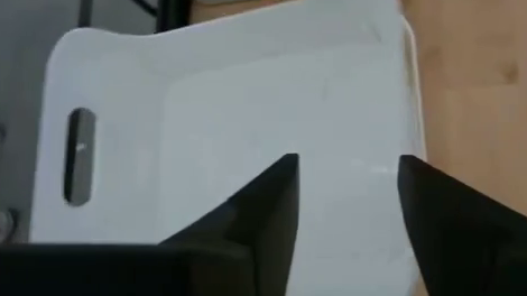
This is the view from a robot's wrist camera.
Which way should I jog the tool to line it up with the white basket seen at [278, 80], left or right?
Left, as far as I can tell.
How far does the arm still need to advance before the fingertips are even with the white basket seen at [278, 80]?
It's 153 millimeters.
